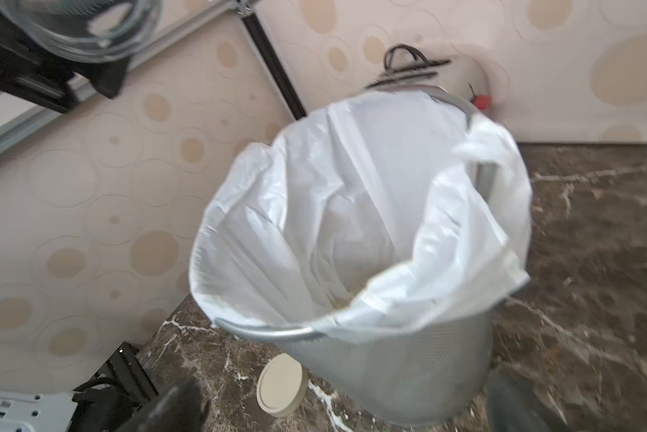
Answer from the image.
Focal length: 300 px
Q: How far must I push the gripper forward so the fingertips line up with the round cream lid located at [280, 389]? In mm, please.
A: 227 mm
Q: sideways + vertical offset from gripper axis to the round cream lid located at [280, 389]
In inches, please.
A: left: 3.7 in and down: 12.5 in
